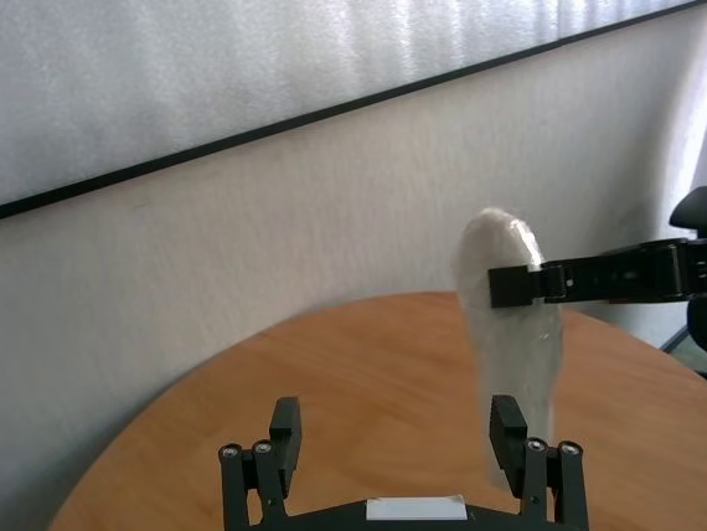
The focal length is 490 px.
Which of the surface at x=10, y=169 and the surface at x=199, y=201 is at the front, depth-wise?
the surface at x=10, y=169
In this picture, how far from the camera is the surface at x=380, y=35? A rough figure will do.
587 mm
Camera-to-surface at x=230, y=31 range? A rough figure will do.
492 mm
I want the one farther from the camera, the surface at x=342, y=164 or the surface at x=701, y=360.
the surface at x=701, y=360
